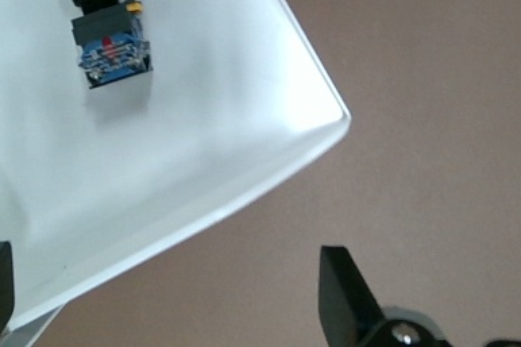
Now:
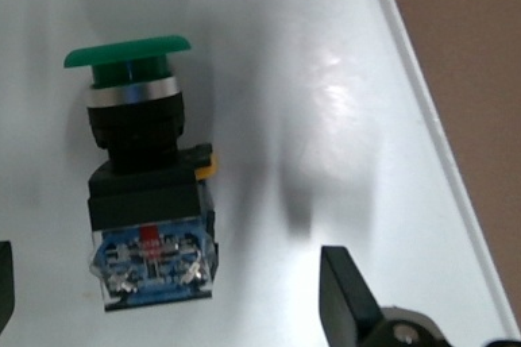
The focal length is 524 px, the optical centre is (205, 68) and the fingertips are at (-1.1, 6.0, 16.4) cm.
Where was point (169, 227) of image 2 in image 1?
[116, 37]
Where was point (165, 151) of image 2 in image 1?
out of view
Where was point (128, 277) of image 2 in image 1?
[99, 68]
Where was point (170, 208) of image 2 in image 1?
[116, 26]
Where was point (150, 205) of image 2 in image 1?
[105, 27]
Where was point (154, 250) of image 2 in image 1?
[110, 50]
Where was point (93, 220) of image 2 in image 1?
[76, 40]
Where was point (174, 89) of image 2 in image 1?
out of view
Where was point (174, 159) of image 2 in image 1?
[115, 2]
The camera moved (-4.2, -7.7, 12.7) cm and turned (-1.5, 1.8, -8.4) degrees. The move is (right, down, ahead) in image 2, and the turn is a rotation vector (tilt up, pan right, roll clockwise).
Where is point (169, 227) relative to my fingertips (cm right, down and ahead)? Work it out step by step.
Match in image 1: (116, 37)
Lens distortion: small
With the camera's turn undone = (116, 37) rotated by (1.5, -1.8, 8.4) degrees = (105, 9)
Parallax in y = 9 - 227 = -218 px
Pixels from centre = 9 - 68 = -59 px
Depth = (focal length · move down - pixels from centre · move ahead) / parallax = (524 · (-7.7) - (-59) · 12.7) / (-218) = (-4034.8 - (-749.3)) / (-218) = -3285.5 / (-218) = 15.1 cm
Right of the camera = (x - centre x) · depth / focal length = (169 - 205) · 15.1 / 524 = -1.0 cm
Down from the camera = (y - centre y) · depth / focal length = (227 - 68) · 15.1 / 524 = 4.6 cm
Offset = (right, down, depth) - fingertips = (-1.0, 4.6, 15.1) - (-1.1, 6.0, 16.4) = (0.1, -1.4, -1.3) cm
Between the fingers? maybe
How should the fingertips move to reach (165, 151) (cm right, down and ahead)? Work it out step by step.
Match in image 1: out of view, so can't triangulate
Depth by eye ≈ 15.5 cm
Right of the camera = (x - centre x) · depth / focal length = (165 - 205) · 15.5 / 524 = -1.2 cm
Down from the camera = (y - centre y) · depth / focal length = (151 - 68) · 15.5 / 524 = 2.5 cm
Offset = (right, down, depth) - fingertips = (-1.2, 2.5, 15.5) - (-1.1, 6.0, 16.4) = (-0.1, -3.5, -0.9) cm
Between the fingers? no
